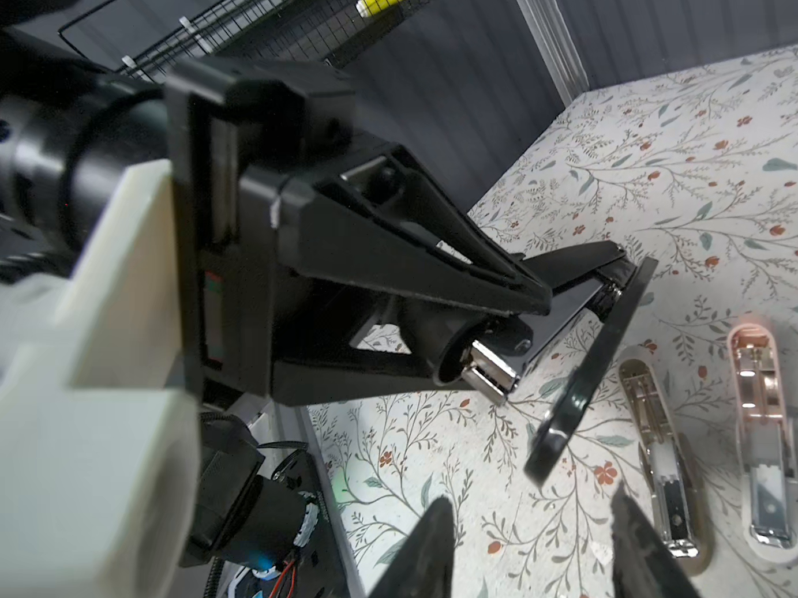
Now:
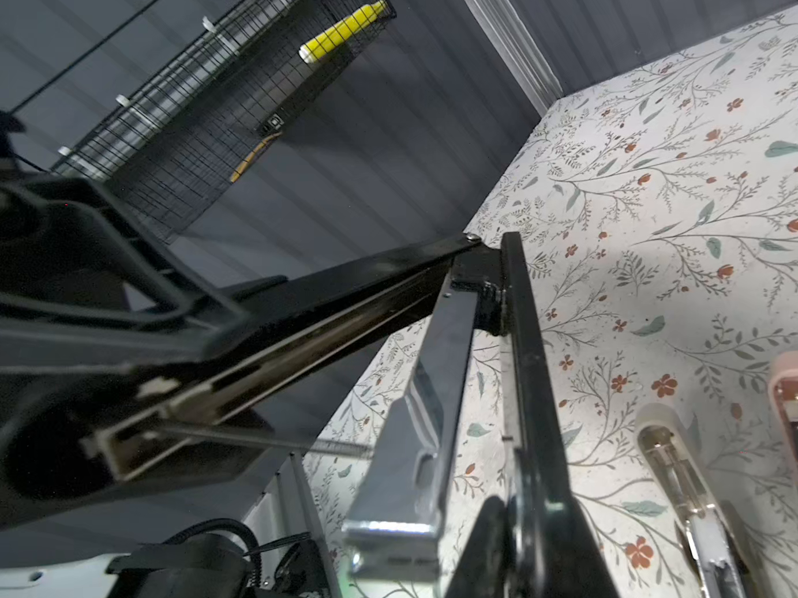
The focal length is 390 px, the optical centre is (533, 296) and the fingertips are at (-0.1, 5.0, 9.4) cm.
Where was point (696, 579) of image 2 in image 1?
[649, 489]
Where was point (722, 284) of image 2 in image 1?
[707, 271]
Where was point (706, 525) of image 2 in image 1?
[664, 448]
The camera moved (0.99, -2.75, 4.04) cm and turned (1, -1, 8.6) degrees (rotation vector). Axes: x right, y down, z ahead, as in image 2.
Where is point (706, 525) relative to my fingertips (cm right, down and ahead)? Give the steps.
In image 1: (664, 448)
Lens distortion: small
Without the rotation = (664, 448) rotated by (-1, 1, -8.6) degrees = (695, 435)
Parallax in y = 435 - 525 = -90 px
Pixels from centre = 435 - 296 = 139 px
Depth = (focal length × move down - pixels from centre × move ahead) / parallax = (390 × (-2.75) - 139 × 4.04) / (-90) = (-1072.5 - 561.56) / (-90) = -1634.06 / (-90) = 18.2 cm
Right of the camera ≈ 8.1 cm
Down from the camera ≈ 10.1 cm
Offset = (right, down, depth) - fingertips = (8.1, 10.1, 18.2) - (-0.1, 5.0, 9.4) = (8.2, 5.1, 8.8) cm
Between the fingers? no
